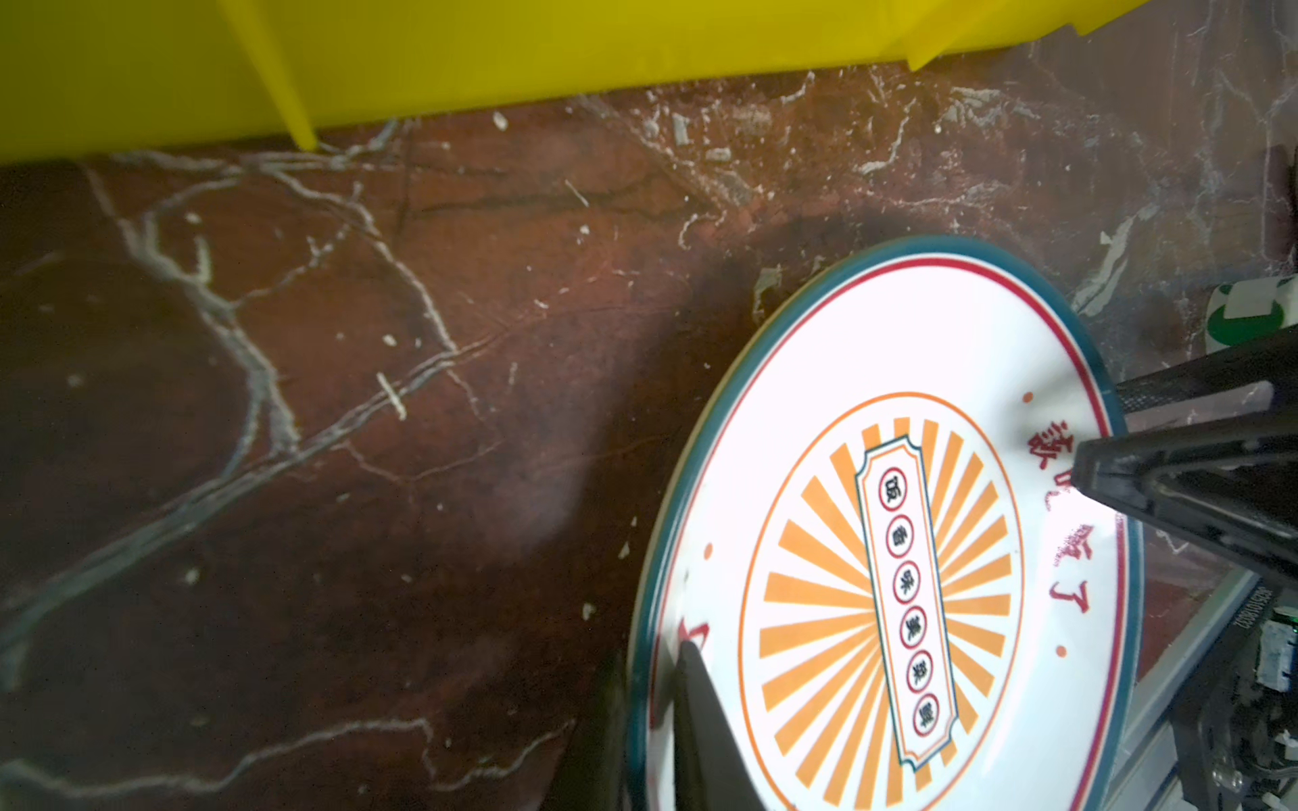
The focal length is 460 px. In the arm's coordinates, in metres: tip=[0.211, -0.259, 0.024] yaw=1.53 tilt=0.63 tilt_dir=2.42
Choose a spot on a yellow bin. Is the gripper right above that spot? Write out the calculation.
Yellow bin: at (128, 74)
Spot straight below the gripper: (644, 667)
Gap right in the image ≈ -0.076 m
Gap up in the image ≈ 0.090 m
Image right, in the arm's axes = (cos(yaw), sin(yaw)) = (cos(1.53), sin(1.53)) = (0.041, 0.999)
Image up, in the arm's axes = (-sin(yaw), cos(yaw)) = (-0.999, 0.041)
Move = gap right × image right + gap up × image up = -0.076 × (0.041, 0.999) + 0.090 × (-0.999, 0.041) = (-0.093, -0.072) m
Target = tip + move = (0.211, -0.259) + (-0.093, -0.072) = (0.118, -0.331) m
Distance to move = √((-0.093)² + (-0.072)²) = 0.118 m
Lined up (within 0.02 m)? 0.118 ≥ 0.02, so no
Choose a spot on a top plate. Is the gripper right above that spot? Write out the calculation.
Top plate: at (899, 586)
Spot straight below the gripper: (644, 667)
Gap right in the image ≈ 0.089 m
Gap up in the image ≈ -0.001 m
Image right, in the arm's axes = (cos(yaw), sin(yaw)) = (cos(1.53), sin(1.53)) = (0.041, 0.999)
Image up, in the arm's axes = (-sin(yaw), cos(yaw)) = (-0.999, 0.041)
Move = gap right × image right + gap up × image up = 0.089 × (0.041, 0.999) + (-0.001) × (-0.999, 0.041) = (0.005, 0.089) m
Target = tip + move = (0.211, -0.259) + (0.005, 0.089) = (0.216, -0.170) m
Distance to move = √(0.005² + 0.089²) = 0.089 m
Lined up (within 0.02 m)? 0.089 ≥ 0.02, so no
